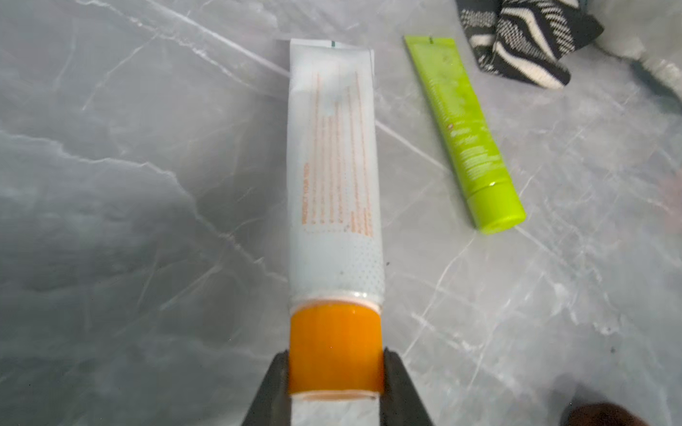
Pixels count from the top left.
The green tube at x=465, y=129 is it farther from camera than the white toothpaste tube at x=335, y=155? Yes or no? yes
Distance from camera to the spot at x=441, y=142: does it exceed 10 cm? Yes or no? yes
